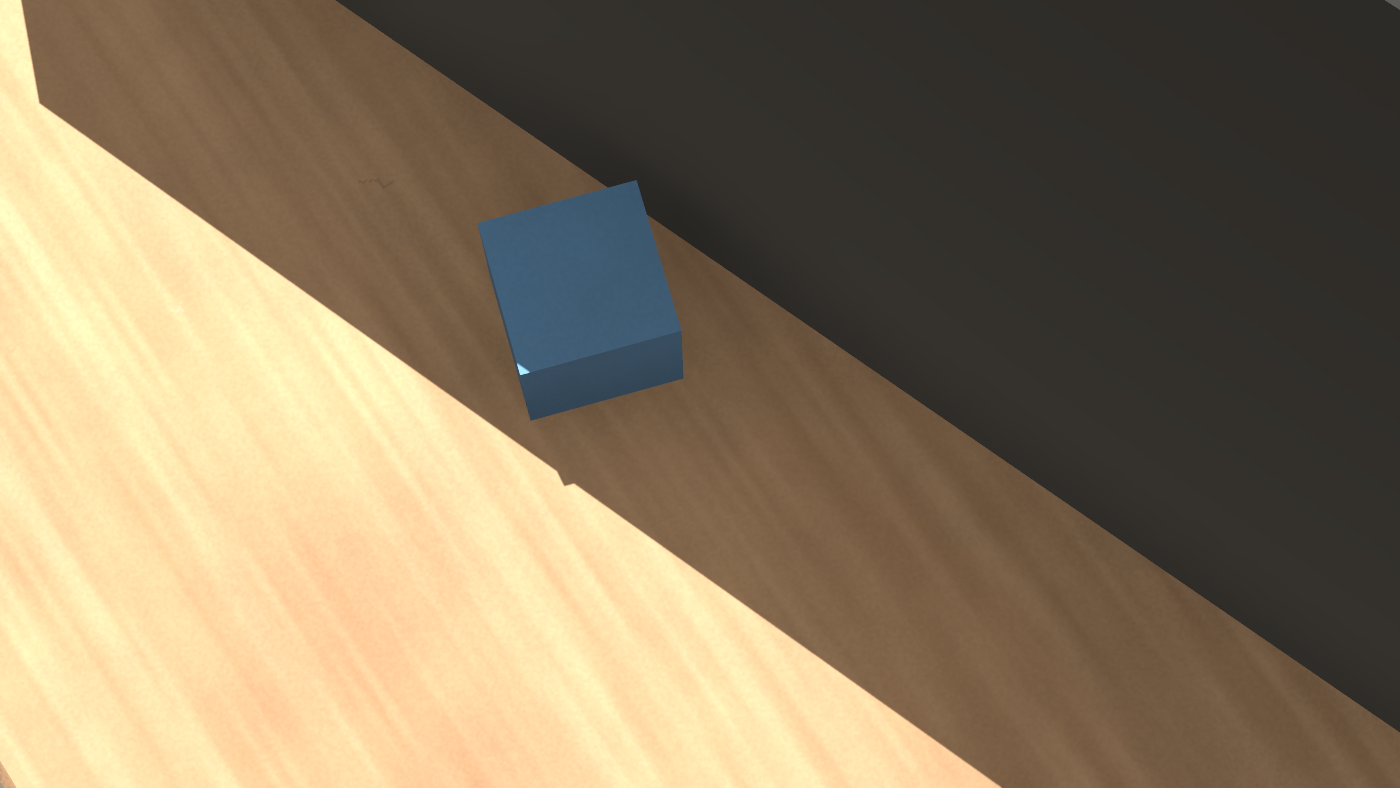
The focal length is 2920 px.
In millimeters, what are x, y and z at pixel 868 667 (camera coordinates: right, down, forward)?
(28, 46, 492)

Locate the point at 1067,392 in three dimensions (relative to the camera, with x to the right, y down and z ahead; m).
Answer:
(0.057, 0.000, 0.451)

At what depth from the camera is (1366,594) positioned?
44.1 centimetres

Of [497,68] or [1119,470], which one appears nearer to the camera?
[1119,470]

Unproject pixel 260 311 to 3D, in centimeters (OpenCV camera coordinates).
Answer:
(-7.7, -1.4, 51.1)

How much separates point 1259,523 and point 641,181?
0.407 feet

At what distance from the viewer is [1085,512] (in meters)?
0.498

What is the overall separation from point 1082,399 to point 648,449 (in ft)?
0.287

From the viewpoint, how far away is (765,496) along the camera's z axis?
501mm

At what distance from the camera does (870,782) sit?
48.7cm

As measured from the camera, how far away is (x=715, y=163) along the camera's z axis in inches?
18.36

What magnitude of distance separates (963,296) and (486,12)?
0.310 ft

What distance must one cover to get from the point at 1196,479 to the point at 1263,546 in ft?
0.055

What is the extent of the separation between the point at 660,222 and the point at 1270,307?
0.165 m

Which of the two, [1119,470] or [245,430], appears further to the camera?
[245,430]

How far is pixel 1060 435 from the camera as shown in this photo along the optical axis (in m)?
0.471

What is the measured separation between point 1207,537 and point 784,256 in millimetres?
83

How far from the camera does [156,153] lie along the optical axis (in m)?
0.519

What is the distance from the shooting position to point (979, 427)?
49.6cm

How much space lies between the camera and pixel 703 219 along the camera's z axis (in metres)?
0.496

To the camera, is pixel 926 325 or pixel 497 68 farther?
pixel 497 68
